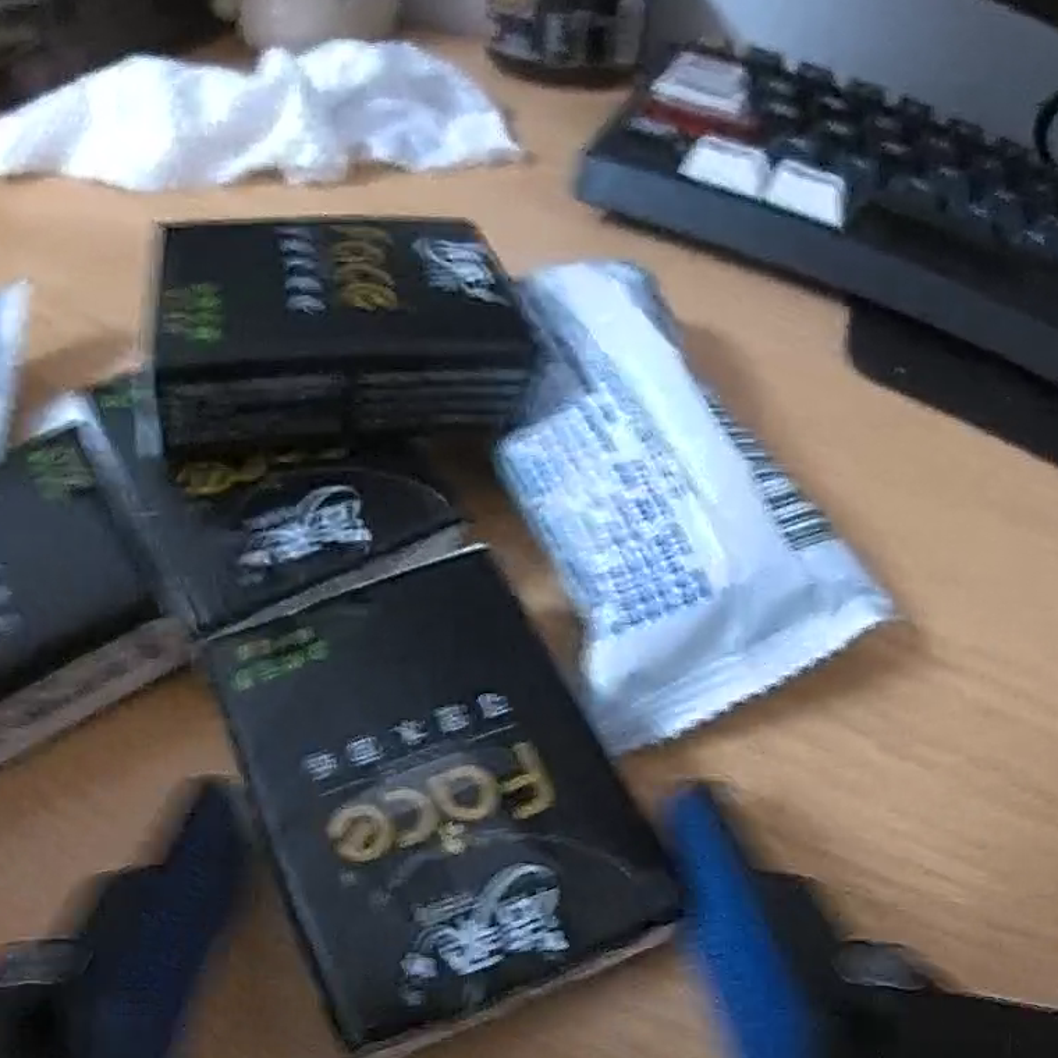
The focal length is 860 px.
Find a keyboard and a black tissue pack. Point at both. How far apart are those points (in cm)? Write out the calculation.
Keyboard: pixel (812, 174), depth ≈ 20.6 cm
Black tissue pack: pixel (464, 854), depth ≈ 10.1 cm
Offset across the image ≈ 17.6 cm
Depth offset = 20.6 − 10.1 = 10.5 cm
Distance = √(offset across the image² + depth offset²) = √(17.6² + 10.5²) = 20.5 cm
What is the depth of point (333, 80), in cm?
24.3
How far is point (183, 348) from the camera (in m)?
0.12
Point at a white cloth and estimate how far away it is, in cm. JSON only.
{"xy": [139, 124], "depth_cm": 23.7}
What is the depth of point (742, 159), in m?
0.21
